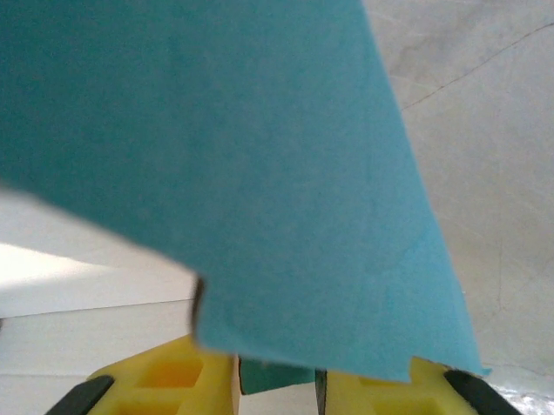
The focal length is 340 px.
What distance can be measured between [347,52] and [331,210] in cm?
5.6

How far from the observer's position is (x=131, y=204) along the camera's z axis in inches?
4.46

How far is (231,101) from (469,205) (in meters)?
0.088

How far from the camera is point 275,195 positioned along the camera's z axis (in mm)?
116

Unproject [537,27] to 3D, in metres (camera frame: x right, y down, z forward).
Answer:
(0.075, -0.052, 0.099)

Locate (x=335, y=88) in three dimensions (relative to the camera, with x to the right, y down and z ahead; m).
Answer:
(0.021, -0.042, 0.120)

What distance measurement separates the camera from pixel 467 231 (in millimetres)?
115

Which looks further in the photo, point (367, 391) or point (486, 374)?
point (486, 374)

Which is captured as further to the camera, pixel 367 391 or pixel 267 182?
pixel 267 182

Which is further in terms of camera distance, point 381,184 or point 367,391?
point 381,184

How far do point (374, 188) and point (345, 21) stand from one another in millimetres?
61

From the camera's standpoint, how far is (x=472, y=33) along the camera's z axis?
10.7 centimetres

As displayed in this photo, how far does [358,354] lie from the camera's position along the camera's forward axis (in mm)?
71

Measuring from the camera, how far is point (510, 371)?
112 millimetres

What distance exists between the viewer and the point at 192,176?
11.4 cm

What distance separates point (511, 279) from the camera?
109 millimetres

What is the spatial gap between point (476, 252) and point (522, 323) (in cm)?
2.5

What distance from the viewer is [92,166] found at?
11.3 cm

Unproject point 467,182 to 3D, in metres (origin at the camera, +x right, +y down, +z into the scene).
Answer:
(0.063, -0.008, 0.113)

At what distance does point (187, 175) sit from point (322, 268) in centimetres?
5.5
